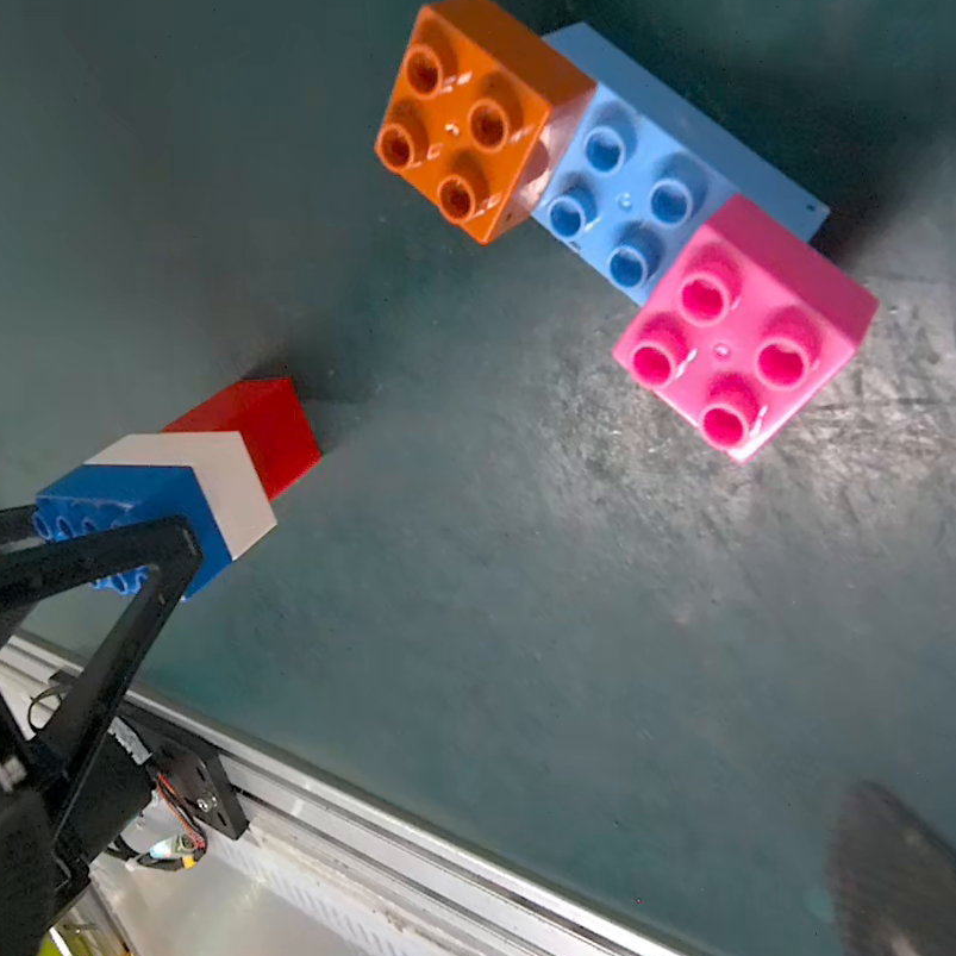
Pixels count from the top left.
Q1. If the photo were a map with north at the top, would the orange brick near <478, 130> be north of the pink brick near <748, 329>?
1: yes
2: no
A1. 1

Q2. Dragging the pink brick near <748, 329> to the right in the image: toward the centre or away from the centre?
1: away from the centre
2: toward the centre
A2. 1

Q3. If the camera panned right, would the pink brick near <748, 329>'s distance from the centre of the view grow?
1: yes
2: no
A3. 2

